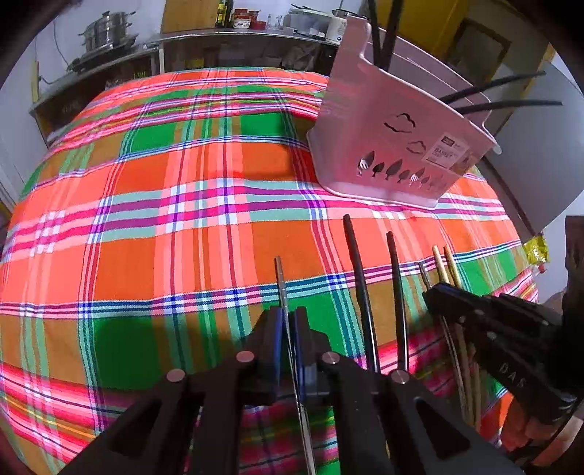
**Question:** From pixel column 160, row 127, how far is pixel column 154, row 187 (centimeters)?
**Answer:** 9.0 cm

**Question:** Quick check: how far is pixel column 446, row 230 from pixel column 280, row 223 (centimeters)?
**Answer:** 17.7 cm

**Question:** How far into the scene is pixel column 280, row 223, counting from the camera (centimeters)?
**Answer:** 15.1 cm

**Question:** I'd like the distance from the camera to pixel column 446, row 230. (in centimeters)
**Answer:** 19.4 cm

**Question:** what's the real distance pixel column 285, row 179 to pixel column 172, row 395
(in centimeters)
**Answer:** 16.2 cm

**Question:** What's the camera depth reading for pixel column 172, row 395 (centimeters)?
**Answer:** 5.6 cm

